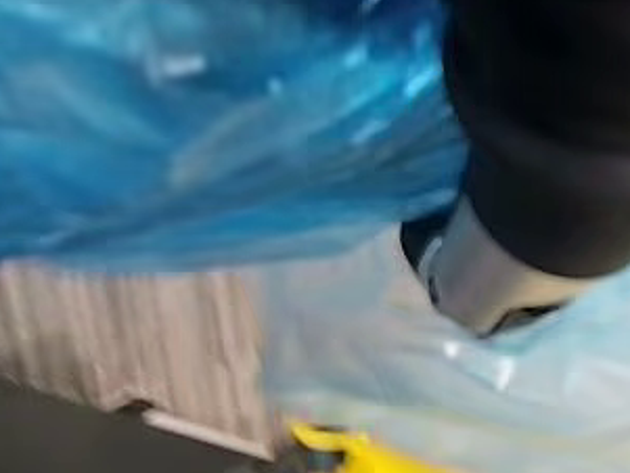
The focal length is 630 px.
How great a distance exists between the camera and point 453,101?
2.47 inches

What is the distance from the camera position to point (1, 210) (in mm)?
137

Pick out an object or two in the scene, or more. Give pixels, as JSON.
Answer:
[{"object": "blue film", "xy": [80, 93]}]

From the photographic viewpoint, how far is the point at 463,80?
0.059 m

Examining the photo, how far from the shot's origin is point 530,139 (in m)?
0.058

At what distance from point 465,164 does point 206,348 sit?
0.724m

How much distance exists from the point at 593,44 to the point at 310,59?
0.054 m

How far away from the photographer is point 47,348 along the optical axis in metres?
0.643

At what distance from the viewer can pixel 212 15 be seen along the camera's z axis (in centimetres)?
9.3

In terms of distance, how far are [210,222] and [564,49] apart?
8.9 centimetres

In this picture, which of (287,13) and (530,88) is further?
(287,13)

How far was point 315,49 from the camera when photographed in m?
0.097

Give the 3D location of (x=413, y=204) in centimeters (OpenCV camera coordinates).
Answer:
(1.5, -0.5, 9.6)

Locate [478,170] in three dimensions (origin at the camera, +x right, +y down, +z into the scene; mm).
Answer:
(18, -7, 68)

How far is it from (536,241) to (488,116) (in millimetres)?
18

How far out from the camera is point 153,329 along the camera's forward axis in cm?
72.9
